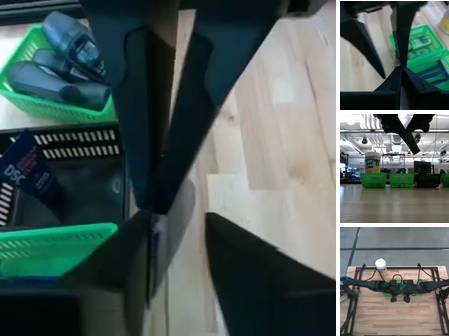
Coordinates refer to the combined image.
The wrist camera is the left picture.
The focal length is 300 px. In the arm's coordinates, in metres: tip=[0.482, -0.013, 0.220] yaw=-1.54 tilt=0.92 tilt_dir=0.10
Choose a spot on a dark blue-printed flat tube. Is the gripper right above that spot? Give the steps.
Dark blue-printed flat tube: at (27, 173)
Going straight down, the gripper lands at: (178, 223)
Offset right in the image: about -0.135 m
Offset up in the image: about 0.104 m
Image right, in the arm's axes = (cos(yaw), sin(yaw)) = (cos(-1.54), sin(-1.54)) = (0.031, -1.000)
Image up, in the arm's axes = (-sin(yaw), cos(yaw)) = (1.000, 0.031)
Move = offset right * image right + offset up * image up = -0.135 * (0.031, -1.000) + 0.104 * (1.000, 0.031) = (0.100, 0.138) m
New position = tip + move = (0.482, -0.013) + (0.100, 0.138) = (0.582, 0.125) m
Distance to move = sqrt(0.100^2 + 0.138^2) = 0.170 m
Lined up (within 0.02 m)? 0.170 >= 0.02, so no
